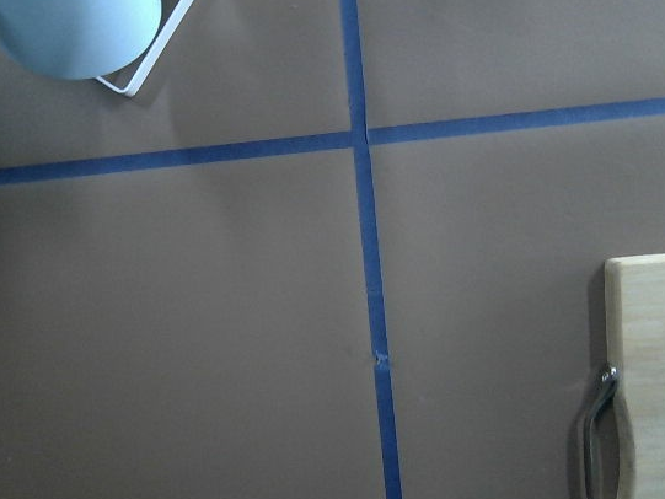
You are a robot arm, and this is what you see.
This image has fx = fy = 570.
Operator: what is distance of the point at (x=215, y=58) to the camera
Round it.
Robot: The camera is separated from the point at (x=215, y=58) by 33 centimeters.
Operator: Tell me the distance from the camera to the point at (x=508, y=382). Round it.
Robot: The distance between the camera and the point at (x=508, y=382) comes out to 35 centimeters.
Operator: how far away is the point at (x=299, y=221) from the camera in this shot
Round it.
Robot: The camera sees the point at (x=299, y=221) at a depth of 34 centimeters.
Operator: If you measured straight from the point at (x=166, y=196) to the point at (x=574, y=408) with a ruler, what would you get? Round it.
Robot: The distance separating the point at (x=166, y=196) and the point at (x=574, y=408) is roughly 28 centimeters.
